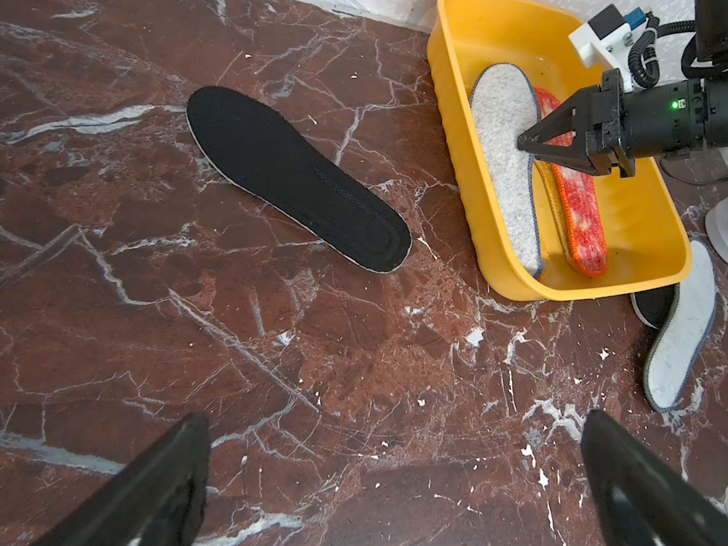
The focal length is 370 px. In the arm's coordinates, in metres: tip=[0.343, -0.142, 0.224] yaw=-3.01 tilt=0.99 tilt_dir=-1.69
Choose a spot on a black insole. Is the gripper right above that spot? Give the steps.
Black insole: pixel (252, 145)
Spot straight below the gripper: (297, 427)
Gap right in the image ≈ -0.067 m
Gap up in the image ≈ 0.214 m
Image right, in the arm's axes = (cos(yaw), sin(yaw)) = (cos(-3.01), sin(-3.01)) = (-0.991, -0.131)
Image up, in the arm's axes = (-sin(yaw), cos(yaw)) = (0.131, -0.991)
Move = gap right × image right + gap up × image up = -0.067 × (-0.991, -0.131) + 0.214 × (0.131, -0.991) = (0.094, -0.203) m
Goal = tip + move = (0.343, -0.142) + (0.094, -0.203) = (0.437, -0.345) m
Length of the move = √(0.094² + (-0.203)²) = 0.224 m
Lined up (within 0.02 m)? 0.224 ≥ 0.02, so no
